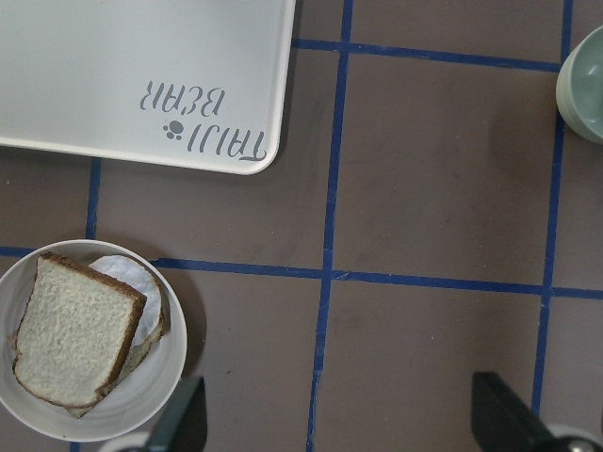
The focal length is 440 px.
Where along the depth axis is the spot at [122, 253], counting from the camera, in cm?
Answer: About 43.5 cm.
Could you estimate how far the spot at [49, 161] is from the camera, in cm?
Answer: Roughly 44.6 cm.
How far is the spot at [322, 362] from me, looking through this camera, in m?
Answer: 0.460 m.
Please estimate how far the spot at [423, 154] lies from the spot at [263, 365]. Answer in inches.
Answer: They're about 10.9 in apart.
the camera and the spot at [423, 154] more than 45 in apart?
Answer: nope
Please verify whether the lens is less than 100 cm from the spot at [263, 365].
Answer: yep
